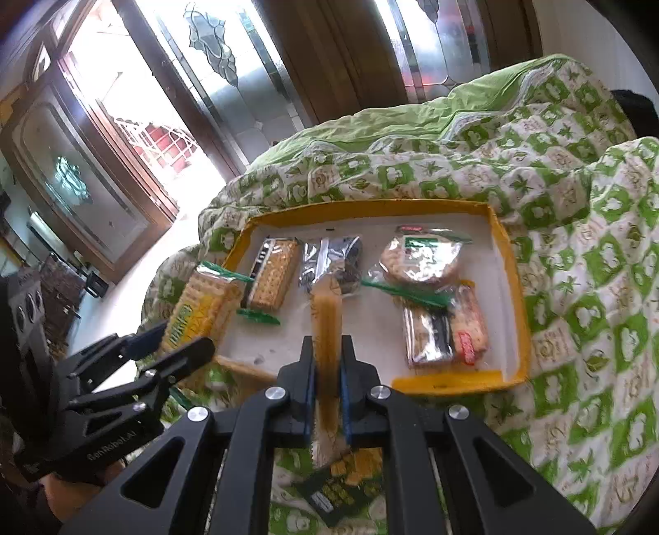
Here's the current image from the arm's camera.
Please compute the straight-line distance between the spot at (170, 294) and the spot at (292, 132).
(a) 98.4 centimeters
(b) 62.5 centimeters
(a) 98.4 centimeters
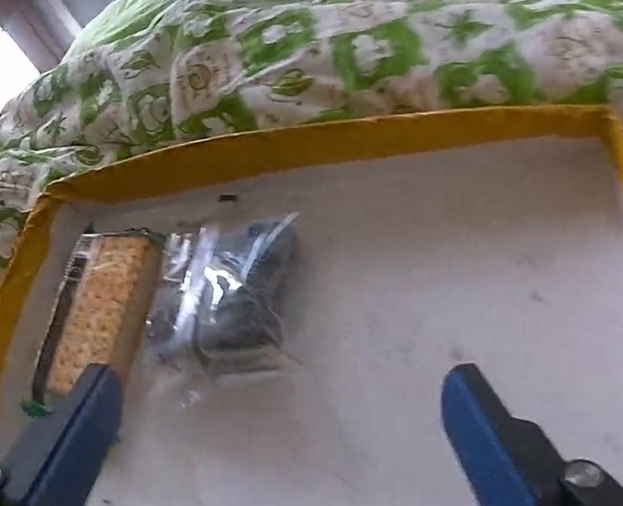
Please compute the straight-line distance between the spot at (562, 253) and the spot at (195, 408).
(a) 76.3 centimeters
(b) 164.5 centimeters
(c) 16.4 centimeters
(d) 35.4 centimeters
(c) 16.4 centimeters
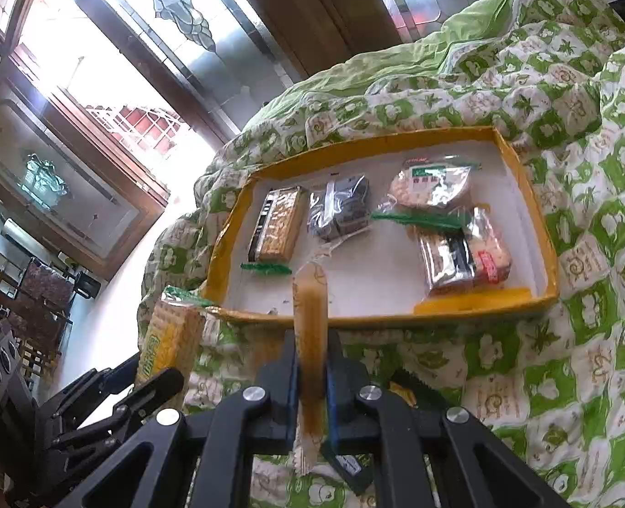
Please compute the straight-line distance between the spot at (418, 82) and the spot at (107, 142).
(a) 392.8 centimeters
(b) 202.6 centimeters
(b) 202.6 centimeters
